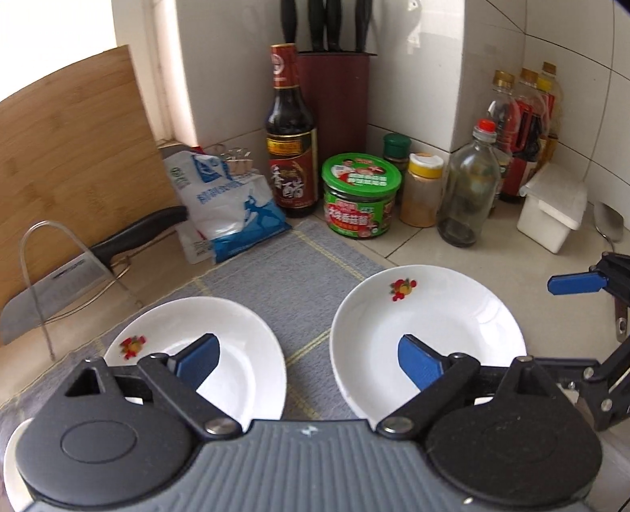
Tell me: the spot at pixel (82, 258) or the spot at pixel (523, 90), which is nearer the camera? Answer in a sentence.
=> Out of the spot at pixel (82, 258) and the spot at pixel (523, 90), closest to the camera is the spot at pixel (82, 258).
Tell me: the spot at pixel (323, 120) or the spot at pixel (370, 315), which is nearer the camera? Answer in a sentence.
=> Out of the spot at pixel (323, 120) and the spot at pixel (370, 315), closest to the camera is the spot at pixel (370, 315).
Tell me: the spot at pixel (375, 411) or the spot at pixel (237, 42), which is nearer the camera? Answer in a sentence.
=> Out of the spot at pixel (375, 411) and the spot at pixel (237, 42), closest to the camera is the spot at pixel (375, 411).
